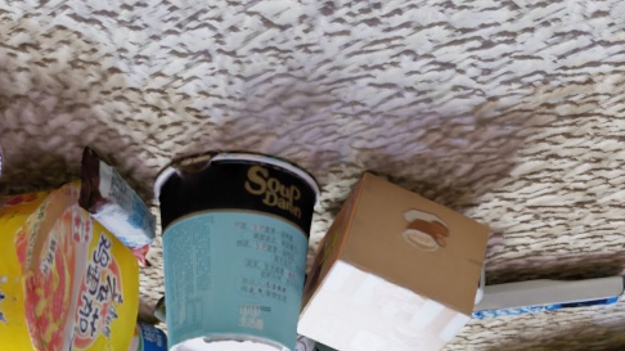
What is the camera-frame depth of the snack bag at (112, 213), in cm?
75.8
